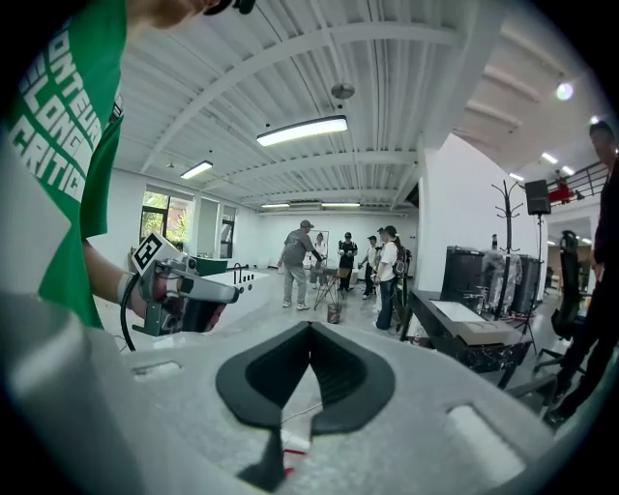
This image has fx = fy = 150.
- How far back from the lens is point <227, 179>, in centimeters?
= 308.8
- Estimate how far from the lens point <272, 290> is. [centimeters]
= 335.0
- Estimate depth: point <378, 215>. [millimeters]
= 4161
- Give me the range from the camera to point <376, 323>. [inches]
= 78.2
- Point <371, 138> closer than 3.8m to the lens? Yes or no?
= yes
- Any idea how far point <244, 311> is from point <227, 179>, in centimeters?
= 306.7
